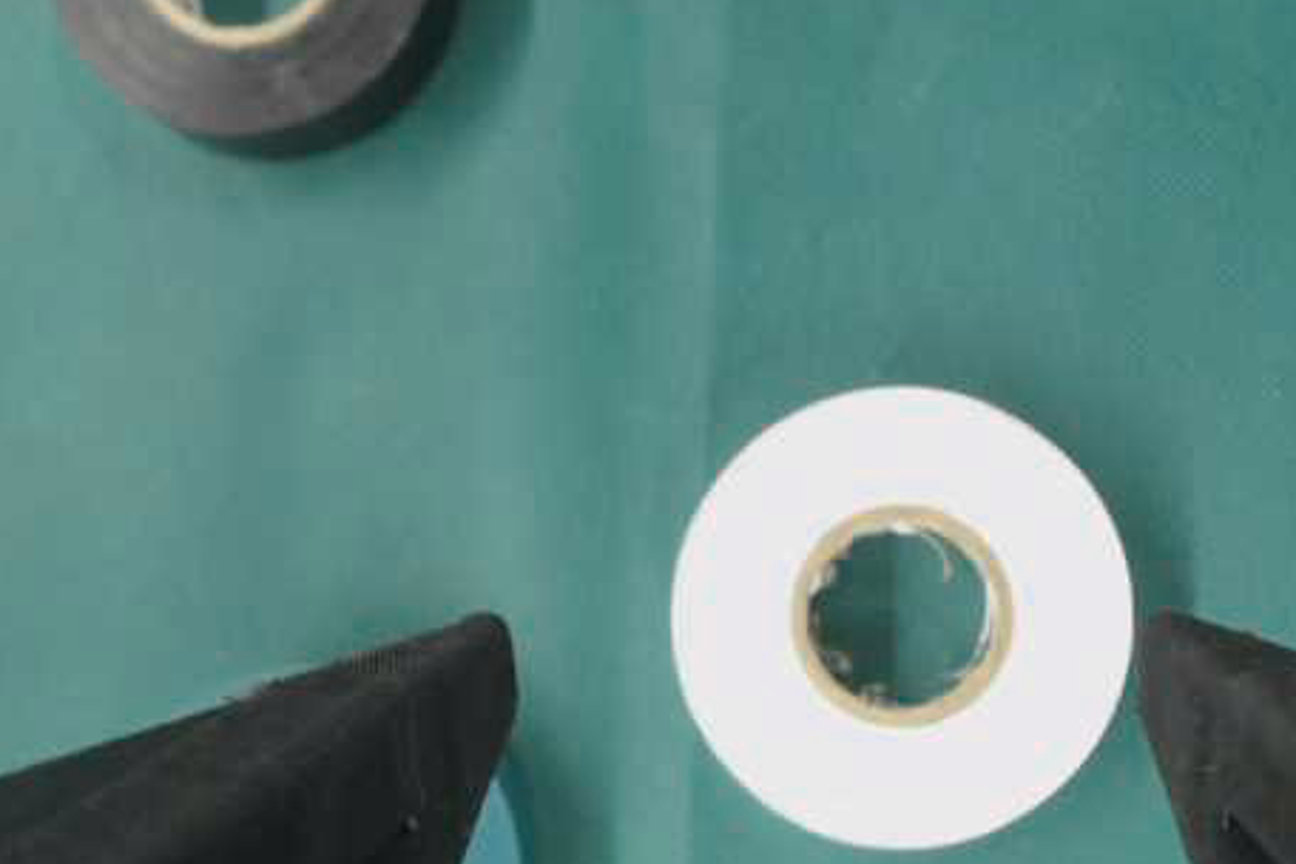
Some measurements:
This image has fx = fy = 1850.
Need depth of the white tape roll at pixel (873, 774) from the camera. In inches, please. Approx. 11.9 inches.
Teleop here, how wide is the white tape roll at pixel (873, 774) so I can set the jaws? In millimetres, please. Approx. 75 millimetres.
